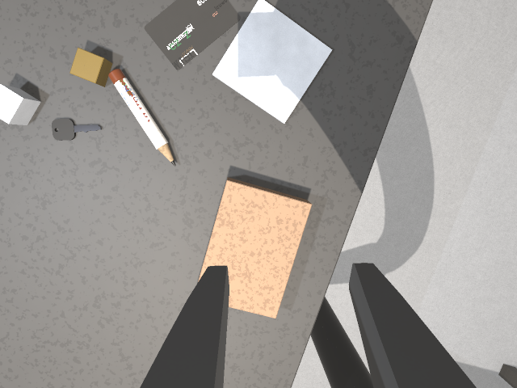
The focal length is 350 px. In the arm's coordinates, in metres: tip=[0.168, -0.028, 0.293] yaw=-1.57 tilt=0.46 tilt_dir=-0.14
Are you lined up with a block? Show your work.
Block: pixel (16, 105)
Where the gripper would land: (251, 183)
Offset right in the picture ≈ -0.224 m
Offset up in the picture ≈ 0.086 m
Picture right, in the arm's axes = (cos(yaw), sin(yaw)) = (cos(-1.57), sin(-1.57)) = (0.001, -1.000)
Picture up, in the arm's axes = (-sin(yaw), cos(yaw)) = (1.000, 0.001)
Move = offset right × picture right + offset up × picture up = -0.224 × (0.001, -1.000) + 0.086 × (1.000, 0.001) = (0.086, 0.224) m
New position = tip + move = (0.168, -0.028) + (0.086, 0.224) = (0.254, 0.196) m
Distance to move = √(0.086² + 0.224²) = 0.240 m
Lined up (within 0.02 m)? 0.240 ≥ 0.02, so no
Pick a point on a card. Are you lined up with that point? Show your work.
Card: pixel (190, 27)
Where the gripper would land: (251, 183)
Offset right in the picture ≈ -0.060 m
Offset up in the picture ≈ 0.165 m
Picture right, in the arm's axes = (cos(yaw), sin(yaw)) = (cos(-1.57), sin(-1.57)) = (0.001, -1.000)
Picture up, in the arm's axes = (-sin(yaw), cos(yaw)) = (1.000, 0.001)
Move = offset right × picture right + offset up × picture up = -0.060 × (0.001, -1.000) + 0.165 × (1.000, 0.001) = (0.165, 0.060) m
New position = tip + move = (0.168, -0.028) + (0.165, 0.060) = (0.333, 0.032) m
Distance to move = √(0.165² + 0.060²) = 0.176 m
Lined up (within 0.02 m)? 0.176 ≥ 0.02, so no
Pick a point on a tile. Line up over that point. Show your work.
Tile: pixel (271, 61)
Where the gripper would land: (251, 183)
Offset right in the picture ≈ 0.024 m
Offset up in the picture ≈ 0.130 m
Picture right, in the arm's axes = (cos(yaw), sin(yaw)) = (cos(-1.57), sin(-1.57)) = (0.001, -1.000)
Picture up, in the arm's axes = (-sin(yaw), cos(yaw)) = (1.000, 0.001)
Move = offset right × picture right + offset up × picture up = 0.024 × (0.001, -1.000) + 0.130 × (1.000, 0.001) = (0.130, -0.024) m
New position = tip + move = (0.168, -0.028) + (0.130, -0.024) = (0.298, -0.052) m
Distance to move = √(0.130² + (-0.024)²) = 0.132 m
Lined up before the move (within 0.02 m)? 0.132 ≥ 0.02, so no
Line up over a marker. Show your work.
Marker: pixel (140, 113)
Where the gripper would land: (251, 183)
Offset right in the picture ≈ -0.112 m
Offset up in the picture ≈ 0.078 m
Picture right, in the arm's axes = (cos(yaw), sin(yaw)) = (cos(-1.57), sin(-1.57)) = (0.001, -1.000)
Picture up, in the arm's axes = (-sin(yaw), cos(yaw)) = (1.000, 0.001)
Move = offset right × picture right + offset up × picture up = -0.112 × (0.001, -1.000) + 0.078 × (1.000, 0.001) = (0.078, 0.112) m
New position = tip + move = (0.168, -0.028) + (0.078, 0.112) = (0.246, 0.084) m
Distance to move = √(0.078² + 0.112²) = 0.136 m
Lined up before the move (within 0.02 m)? 0.136 ≥ 0.02, so no
